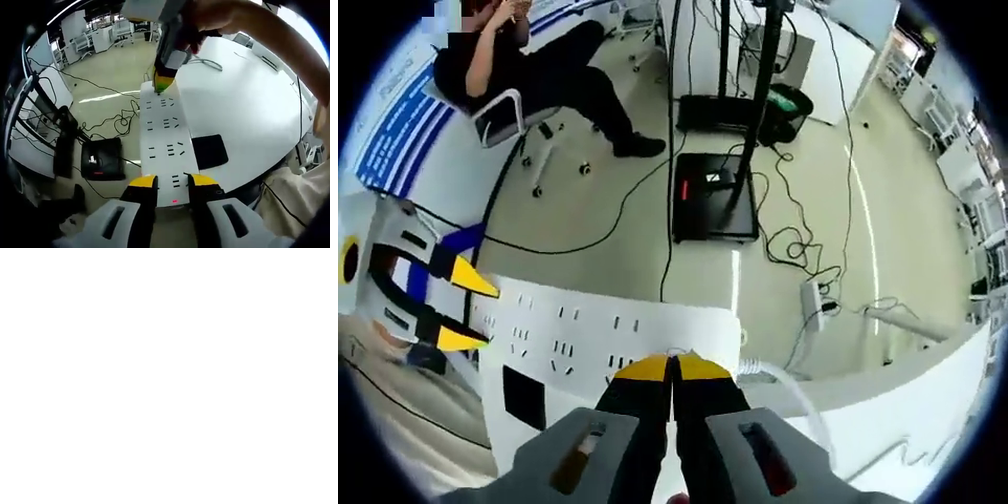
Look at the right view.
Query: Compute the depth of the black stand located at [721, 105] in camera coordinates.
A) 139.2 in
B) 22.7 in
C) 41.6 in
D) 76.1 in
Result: C
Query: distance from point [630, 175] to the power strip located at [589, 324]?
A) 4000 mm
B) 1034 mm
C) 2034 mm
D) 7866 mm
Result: B
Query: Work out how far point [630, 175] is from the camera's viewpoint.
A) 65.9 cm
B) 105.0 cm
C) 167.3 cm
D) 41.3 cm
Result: B
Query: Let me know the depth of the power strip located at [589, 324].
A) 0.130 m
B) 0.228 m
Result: A
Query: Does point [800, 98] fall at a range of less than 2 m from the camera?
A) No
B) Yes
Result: B
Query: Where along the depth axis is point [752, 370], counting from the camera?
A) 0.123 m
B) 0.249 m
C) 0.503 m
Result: A
